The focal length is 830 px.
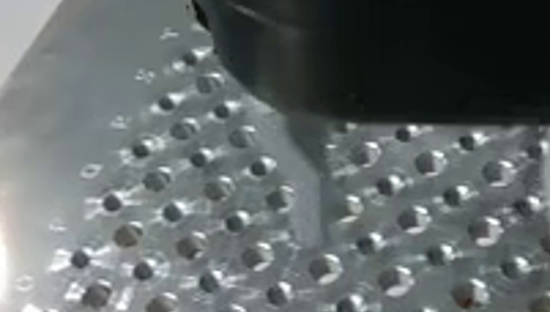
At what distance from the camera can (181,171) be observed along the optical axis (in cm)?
25.9

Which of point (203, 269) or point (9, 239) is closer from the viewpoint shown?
point (203, 269)

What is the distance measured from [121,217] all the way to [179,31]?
0.077m

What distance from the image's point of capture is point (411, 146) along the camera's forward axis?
245mm

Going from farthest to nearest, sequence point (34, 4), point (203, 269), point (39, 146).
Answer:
1. point (34, 4)
2. point (39, 146)
3. point (203, 269)

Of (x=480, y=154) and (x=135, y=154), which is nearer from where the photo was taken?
(x=480, y=154)

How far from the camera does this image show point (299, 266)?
0.228 m

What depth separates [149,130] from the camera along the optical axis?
27.2 centimetres

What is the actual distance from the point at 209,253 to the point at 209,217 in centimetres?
1.2

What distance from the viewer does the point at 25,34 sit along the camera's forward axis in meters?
0.338

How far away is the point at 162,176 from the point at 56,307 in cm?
5.0

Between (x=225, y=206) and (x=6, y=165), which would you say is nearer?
(x=225, y=206)

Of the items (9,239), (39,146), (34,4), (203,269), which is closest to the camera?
(203,269)

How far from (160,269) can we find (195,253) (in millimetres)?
11

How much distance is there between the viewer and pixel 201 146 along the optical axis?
0.263 metres

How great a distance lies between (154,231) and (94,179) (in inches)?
1.20

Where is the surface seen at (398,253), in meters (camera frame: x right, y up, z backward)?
(0.033, -0.026, -0.223)

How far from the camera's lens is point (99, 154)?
10.64 inches

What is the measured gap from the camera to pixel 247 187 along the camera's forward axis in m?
0.249

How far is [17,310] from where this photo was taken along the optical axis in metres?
0.241

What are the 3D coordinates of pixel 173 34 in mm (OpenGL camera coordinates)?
(-35, 42, -298)

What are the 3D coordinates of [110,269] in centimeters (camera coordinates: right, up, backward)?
(-4.6, -3.2, -24.2)

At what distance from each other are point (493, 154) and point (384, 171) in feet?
0.106
